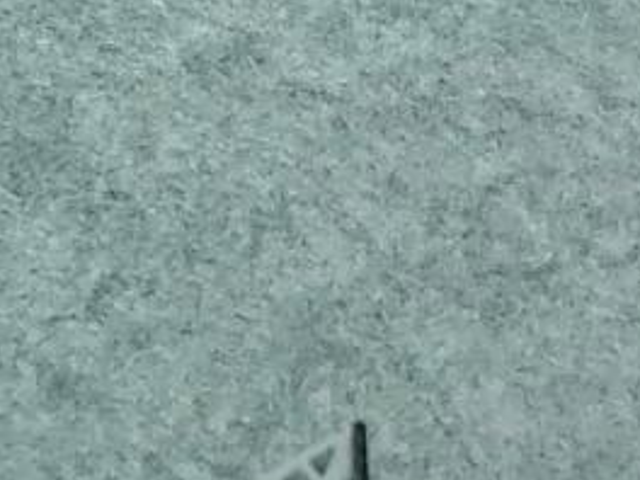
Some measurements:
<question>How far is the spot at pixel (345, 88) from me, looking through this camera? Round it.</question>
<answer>22 centimeters</answer>
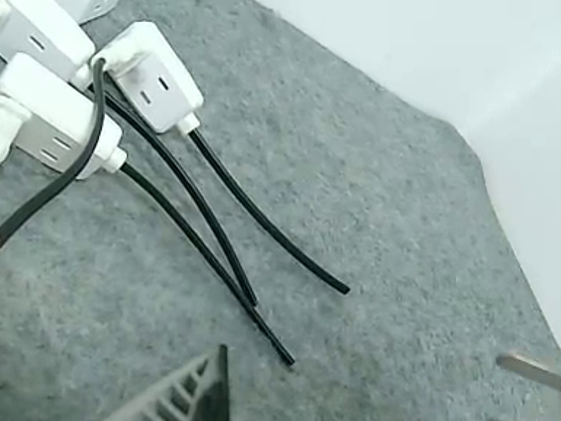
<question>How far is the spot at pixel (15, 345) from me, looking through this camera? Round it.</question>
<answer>22 centimeters</answer>
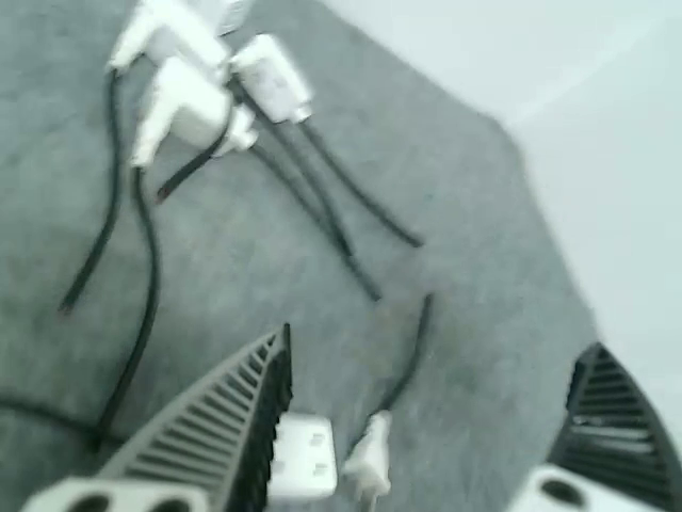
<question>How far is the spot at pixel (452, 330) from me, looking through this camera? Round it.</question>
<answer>36 centimeters</answer>
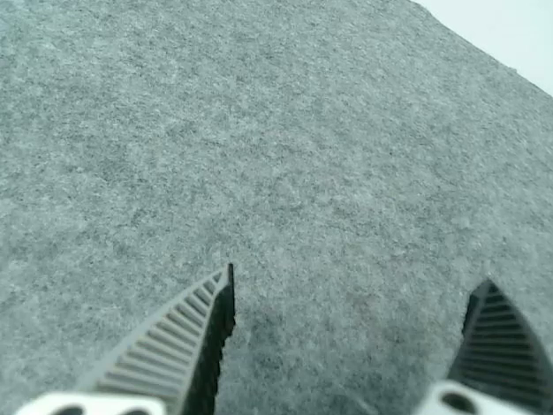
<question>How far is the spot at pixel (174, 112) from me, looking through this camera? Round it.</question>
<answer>22 centimeters</answer>
